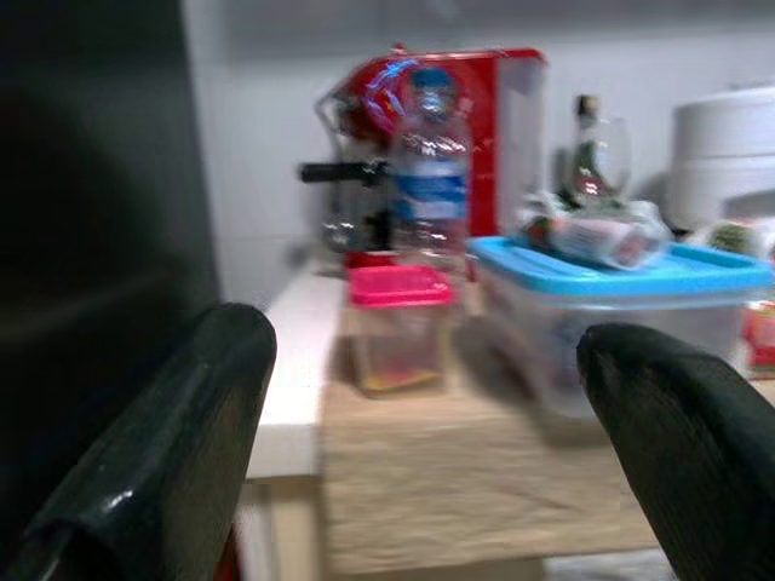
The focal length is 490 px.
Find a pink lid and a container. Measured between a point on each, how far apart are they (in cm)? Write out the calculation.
Pink lid: pixel (378, 287), depth ≈ 28.1 cm
Container: pixel (402, 303), depth ≈ 26.9 cm
Gap in the image plane ≈ 1.6 cm
Depth gap = 28.1 − 26.9 = 1.2 cm
Total distance = √(gap in the image plane² + depth gap²) = √(1.6² + 1.2²) = 2.0 cm
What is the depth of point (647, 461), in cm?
7.8
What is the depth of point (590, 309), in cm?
21.4
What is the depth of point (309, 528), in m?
0.27
